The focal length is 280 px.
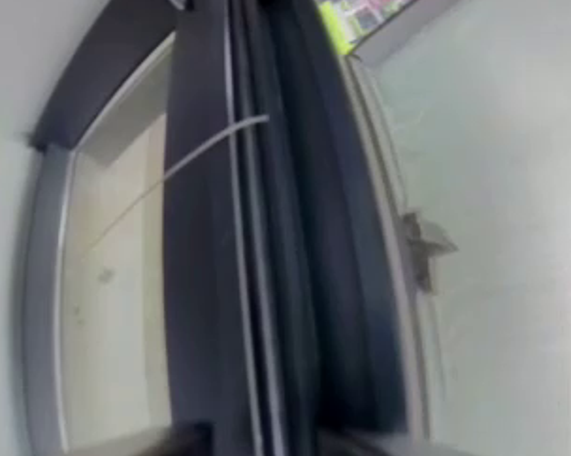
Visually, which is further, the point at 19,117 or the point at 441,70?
the point at 19,117

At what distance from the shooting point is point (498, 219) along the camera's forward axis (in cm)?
32.7

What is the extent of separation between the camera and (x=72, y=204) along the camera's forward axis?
63.2 centimetres

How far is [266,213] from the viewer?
0.448ft

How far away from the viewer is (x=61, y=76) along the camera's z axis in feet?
1.641

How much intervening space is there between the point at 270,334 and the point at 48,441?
69.9 centimetres

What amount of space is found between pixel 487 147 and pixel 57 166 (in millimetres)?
905

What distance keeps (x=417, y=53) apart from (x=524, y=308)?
43.6 cm

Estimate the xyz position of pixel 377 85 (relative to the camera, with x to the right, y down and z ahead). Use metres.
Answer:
(0.171, -0.267, 0.513)

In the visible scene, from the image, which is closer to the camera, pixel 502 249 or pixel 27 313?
pixel 502 249

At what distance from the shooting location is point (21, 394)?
402 millimetres

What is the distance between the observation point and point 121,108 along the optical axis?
23.35 inches

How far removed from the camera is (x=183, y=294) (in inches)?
5.93

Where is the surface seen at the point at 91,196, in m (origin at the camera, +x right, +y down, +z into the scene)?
(-0.523, -0.104, 0.684)

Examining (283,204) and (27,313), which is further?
(27,313)

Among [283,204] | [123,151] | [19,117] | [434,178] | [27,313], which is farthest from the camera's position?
[123,151]

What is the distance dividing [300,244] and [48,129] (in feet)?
2.649

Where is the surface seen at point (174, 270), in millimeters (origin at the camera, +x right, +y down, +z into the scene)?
(-68, 25, 164)

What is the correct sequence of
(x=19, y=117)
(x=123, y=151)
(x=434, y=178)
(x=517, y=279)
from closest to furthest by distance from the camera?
(x=517, y=279)
(x=434, y=178)
(x=19, y=117)
(x=123, y=151)

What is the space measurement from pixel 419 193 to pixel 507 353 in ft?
0.821

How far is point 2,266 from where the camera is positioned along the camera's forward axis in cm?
47.6

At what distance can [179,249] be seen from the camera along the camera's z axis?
0.162 m

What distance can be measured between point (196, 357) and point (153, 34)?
22.53 inches
